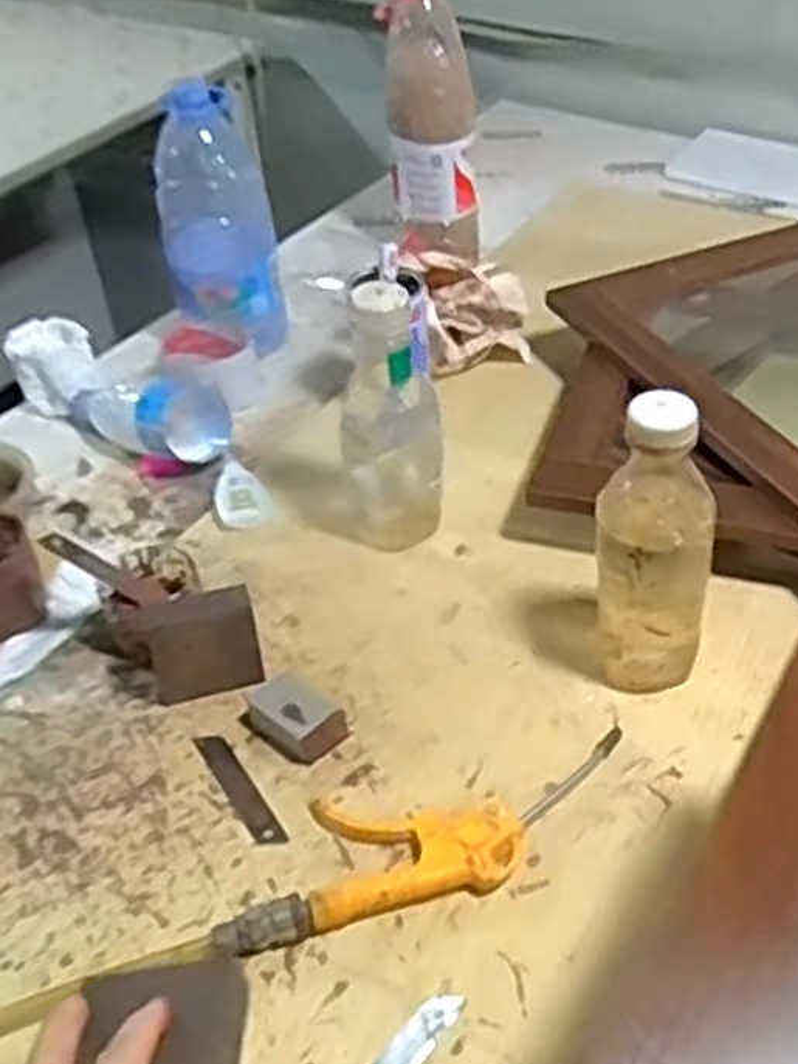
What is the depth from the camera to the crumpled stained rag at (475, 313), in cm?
104.0
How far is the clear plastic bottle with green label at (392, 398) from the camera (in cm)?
78.5
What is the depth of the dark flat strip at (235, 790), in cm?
67.0
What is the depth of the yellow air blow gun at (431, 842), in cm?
63.4
